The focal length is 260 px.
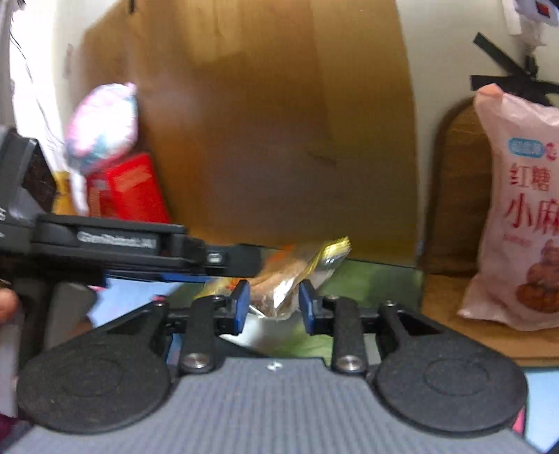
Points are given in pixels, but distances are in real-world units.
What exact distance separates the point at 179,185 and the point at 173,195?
0.106ft

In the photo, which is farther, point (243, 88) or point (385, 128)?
point (243, 88)

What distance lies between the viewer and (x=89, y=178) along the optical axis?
34.2 cm

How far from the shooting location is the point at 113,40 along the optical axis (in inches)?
12.99

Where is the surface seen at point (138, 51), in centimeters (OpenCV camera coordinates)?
(-22.5, -29.0, 31.9)

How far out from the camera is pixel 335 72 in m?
0.21

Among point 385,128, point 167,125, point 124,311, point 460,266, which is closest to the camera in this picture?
point 385,128

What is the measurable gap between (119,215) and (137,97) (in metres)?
0.20

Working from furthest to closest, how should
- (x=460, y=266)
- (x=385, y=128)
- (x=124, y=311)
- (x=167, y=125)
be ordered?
(x=167, y=125) → (x=124, y=311) → (x=460, y=266) → (x=385, y=128)

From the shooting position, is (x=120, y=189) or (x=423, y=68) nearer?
(x=423, y=68)

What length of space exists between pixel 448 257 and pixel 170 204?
1.482ft

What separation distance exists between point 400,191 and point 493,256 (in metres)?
0.13

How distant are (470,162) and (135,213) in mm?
472

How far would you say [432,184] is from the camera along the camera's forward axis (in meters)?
0.26

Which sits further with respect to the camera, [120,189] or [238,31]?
[120,189]

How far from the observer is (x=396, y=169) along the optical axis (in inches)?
9.95

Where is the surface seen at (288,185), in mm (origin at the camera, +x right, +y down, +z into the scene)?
(20, -49, 325)

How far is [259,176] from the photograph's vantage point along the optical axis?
334mm

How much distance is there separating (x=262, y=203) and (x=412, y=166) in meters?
0.20

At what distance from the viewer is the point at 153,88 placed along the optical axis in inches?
13.40

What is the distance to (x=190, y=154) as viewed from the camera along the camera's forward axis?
0.37 metres

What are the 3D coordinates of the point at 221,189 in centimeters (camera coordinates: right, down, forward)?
(-7.6, -5.2, 37.7)

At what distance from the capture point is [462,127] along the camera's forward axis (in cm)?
20.6
